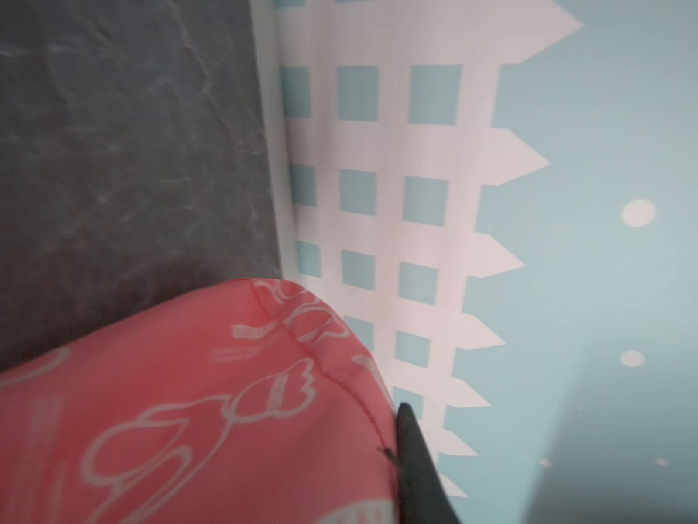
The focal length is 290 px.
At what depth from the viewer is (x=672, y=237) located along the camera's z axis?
0.141 m

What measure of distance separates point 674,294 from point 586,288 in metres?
0.043

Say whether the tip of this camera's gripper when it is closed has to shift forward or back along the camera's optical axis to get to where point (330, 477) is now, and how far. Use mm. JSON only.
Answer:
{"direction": "back", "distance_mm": 29}

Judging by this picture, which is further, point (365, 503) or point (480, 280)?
point (480, 280)

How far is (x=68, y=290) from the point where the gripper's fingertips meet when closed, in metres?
0.118

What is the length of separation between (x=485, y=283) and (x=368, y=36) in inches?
6.61

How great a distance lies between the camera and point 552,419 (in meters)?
0.214

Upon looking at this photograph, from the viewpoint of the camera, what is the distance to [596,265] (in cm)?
16.3

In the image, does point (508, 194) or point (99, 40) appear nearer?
point (99, 40)

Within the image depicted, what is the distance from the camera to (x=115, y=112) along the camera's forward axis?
0.379ft

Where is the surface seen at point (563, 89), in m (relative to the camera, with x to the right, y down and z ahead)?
(0.114, -0.086, 0.141)

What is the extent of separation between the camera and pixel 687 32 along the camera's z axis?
0.114 metres

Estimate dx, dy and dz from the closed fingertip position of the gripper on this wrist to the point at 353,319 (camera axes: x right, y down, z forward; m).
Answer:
(-0.005, -0.001, 0.168)

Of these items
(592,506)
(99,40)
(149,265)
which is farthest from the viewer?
(592,506)

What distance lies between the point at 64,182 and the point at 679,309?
11.60 inches

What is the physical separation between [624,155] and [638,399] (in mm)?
154

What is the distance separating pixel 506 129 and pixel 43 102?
196 mm

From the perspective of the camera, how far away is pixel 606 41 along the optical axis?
128 millimetres

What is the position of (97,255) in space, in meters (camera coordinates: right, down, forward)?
(-0.094, -0.003, 0.121)

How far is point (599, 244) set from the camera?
0.158 m

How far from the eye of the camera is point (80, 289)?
119 millimetres

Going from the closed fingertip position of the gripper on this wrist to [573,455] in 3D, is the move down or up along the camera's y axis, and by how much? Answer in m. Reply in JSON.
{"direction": "down", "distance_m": 0.095}

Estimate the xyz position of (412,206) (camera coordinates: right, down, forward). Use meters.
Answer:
(0.046, -0.037, 0.202)

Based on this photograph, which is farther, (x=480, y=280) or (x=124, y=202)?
(x=480, y=280)

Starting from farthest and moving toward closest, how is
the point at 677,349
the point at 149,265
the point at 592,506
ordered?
the point at 592,506 > the point at 677,349 > the point at 149,265

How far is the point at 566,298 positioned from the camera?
177mm

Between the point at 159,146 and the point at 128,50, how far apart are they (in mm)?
31
